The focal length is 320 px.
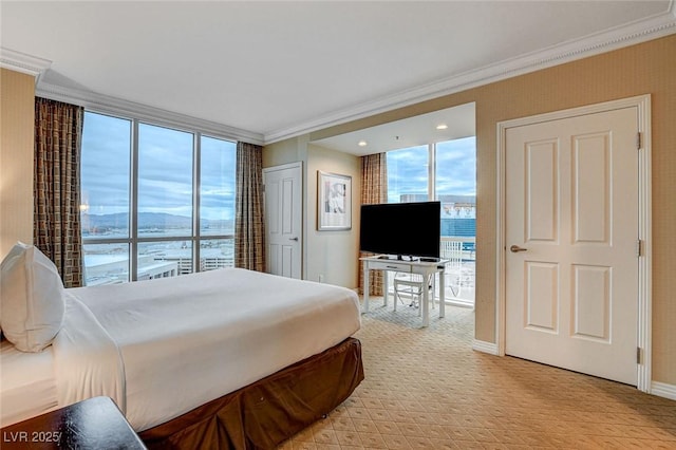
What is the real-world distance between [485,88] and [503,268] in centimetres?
173

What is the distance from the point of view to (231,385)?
60.9 inches

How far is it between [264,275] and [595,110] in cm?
309

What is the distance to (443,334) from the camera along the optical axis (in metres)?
3.58

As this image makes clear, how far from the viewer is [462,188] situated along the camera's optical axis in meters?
4.71

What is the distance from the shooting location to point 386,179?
543 cm

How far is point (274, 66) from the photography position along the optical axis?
2938mm

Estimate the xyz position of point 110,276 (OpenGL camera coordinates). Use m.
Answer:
(-2.77, -0.62, -3.85)

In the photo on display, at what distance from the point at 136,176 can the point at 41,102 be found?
1.13 metres

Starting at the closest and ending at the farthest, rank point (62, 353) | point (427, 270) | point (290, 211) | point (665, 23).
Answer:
point (62, 353), point (665, 23), point (427, 270), point (290, 211)

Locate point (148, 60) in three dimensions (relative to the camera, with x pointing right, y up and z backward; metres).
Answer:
(-1.70, 1.47, -2.83)

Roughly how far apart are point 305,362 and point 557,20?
2.93 metres

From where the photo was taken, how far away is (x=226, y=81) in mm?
3268

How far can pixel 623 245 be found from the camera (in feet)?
7.89

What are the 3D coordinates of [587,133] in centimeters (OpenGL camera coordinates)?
(201, 74, -254)

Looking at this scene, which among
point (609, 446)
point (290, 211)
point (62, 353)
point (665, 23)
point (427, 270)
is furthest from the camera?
point (290, 211)

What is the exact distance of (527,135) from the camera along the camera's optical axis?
282 centimetres

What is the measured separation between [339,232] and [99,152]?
11.2ft

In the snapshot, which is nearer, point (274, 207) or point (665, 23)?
point (665, 23)

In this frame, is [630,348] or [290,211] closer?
[630,348]

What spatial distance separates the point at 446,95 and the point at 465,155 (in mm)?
1593

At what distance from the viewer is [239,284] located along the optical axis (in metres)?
2.59

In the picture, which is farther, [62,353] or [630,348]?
[630,348]
